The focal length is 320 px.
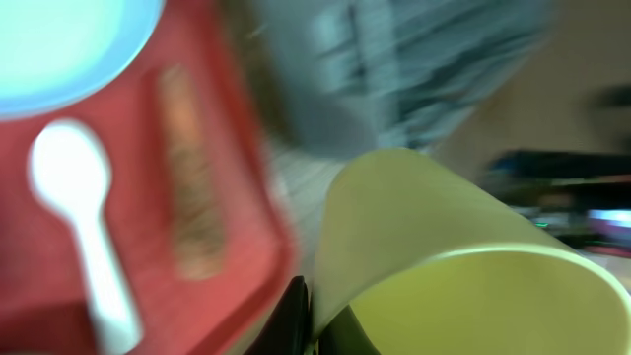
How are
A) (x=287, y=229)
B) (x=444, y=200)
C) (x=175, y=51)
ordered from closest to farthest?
(x=444, y=200) < (x=175, y=51) < (x=287, y=229)

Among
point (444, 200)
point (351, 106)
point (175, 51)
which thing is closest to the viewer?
point (444, 200)

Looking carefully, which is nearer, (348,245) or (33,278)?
(348,245)

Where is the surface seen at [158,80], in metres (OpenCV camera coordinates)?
(-0.100, -0.062, 0.201)

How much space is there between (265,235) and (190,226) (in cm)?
9.6

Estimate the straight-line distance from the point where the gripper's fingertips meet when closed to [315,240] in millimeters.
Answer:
260

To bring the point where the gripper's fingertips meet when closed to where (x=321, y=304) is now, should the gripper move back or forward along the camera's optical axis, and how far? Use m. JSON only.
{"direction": "back", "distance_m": 0.023}

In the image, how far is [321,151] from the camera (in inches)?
11.74

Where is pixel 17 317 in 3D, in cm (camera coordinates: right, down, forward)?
(-16.7, 7.8, 17.8)

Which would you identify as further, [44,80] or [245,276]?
[245,276]

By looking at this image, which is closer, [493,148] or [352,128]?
[352,128]

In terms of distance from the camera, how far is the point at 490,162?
0.77 meters

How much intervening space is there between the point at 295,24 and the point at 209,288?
0.726ft

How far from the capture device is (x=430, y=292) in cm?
11.5

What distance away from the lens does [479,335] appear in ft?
0.34

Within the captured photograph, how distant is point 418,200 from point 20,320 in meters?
0.23

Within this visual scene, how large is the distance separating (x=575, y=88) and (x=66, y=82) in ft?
2.76

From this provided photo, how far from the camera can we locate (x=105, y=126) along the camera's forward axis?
0.624ft

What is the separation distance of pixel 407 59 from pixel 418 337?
0.35 metres

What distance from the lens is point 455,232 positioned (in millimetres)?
64

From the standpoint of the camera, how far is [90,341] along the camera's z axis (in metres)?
0.21

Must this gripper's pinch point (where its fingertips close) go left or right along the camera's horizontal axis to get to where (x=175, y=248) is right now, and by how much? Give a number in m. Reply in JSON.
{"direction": "left", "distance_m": 0.093}

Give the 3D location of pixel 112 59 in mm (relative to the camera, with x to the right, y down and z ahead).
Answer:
(-112, -66, 175)

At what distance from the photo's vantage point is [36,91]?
0.16 meters

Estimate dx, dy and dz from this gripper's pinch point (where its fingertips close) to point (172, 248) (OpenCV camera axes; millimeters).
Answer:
(-96, 13, 120)

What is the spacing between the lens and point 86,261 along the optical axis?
18.8 centimetres
